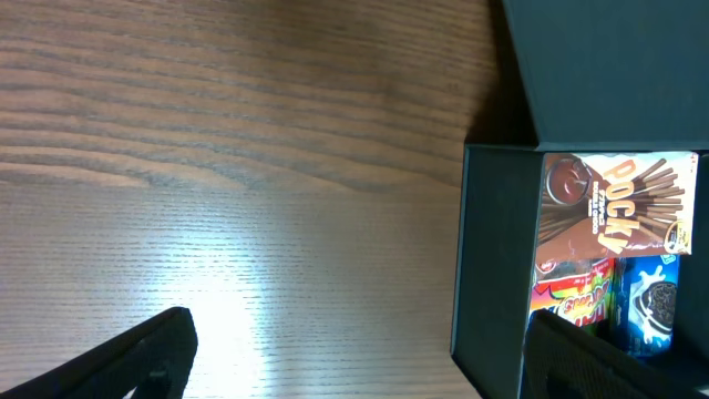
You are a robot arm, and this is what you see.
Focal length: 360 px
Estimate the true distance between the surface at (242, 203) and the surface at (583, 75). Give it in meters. 0.226
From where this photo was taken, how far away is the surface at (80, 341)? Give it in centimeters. 23.7
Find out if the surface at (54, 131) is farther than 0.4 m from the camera Nope.
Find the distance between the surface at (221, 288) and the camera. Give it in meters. 0.251
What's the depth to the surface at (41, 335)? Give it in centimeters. 23.1
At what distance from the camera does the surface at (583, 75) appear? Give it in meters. 0.209
